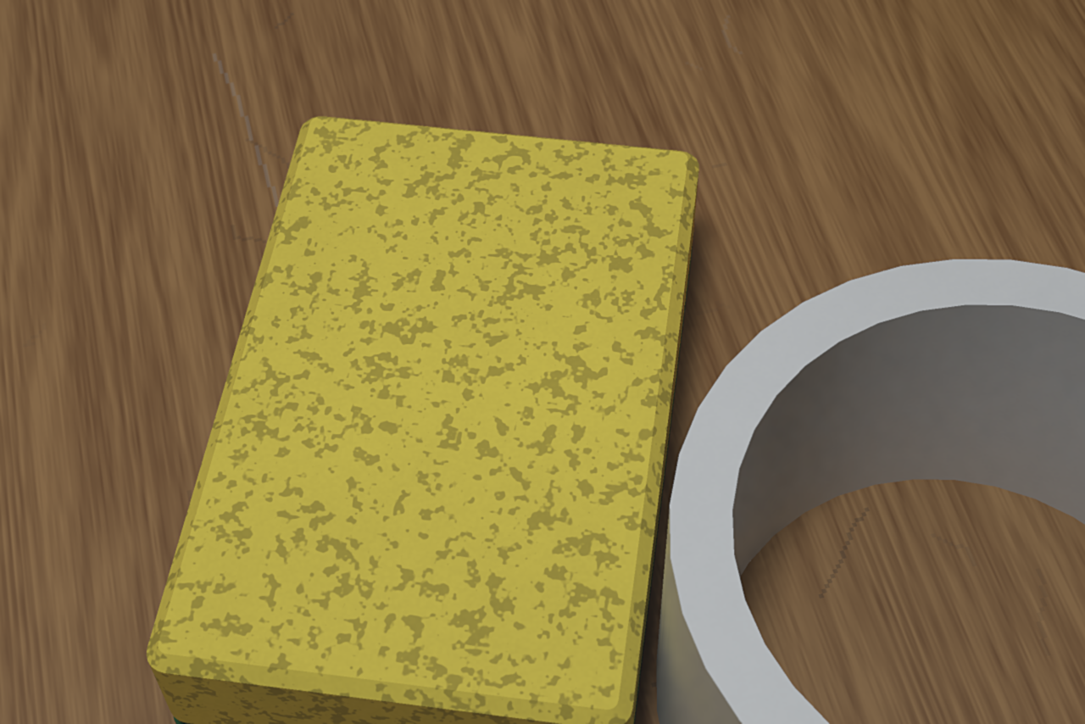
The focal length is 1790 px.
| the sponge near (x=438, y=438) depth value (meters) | 0.27 |
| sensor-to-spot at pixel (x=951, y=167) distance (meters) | 0.33 |
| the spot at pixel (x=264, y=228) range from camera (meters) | 0.33 |
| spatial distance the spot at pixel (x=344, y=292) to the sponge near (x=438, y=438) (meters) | 0.03 |
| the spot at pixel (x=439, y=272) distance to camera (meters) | 0.29 |
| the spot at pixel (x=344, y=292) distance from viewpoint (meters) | 0.29 |
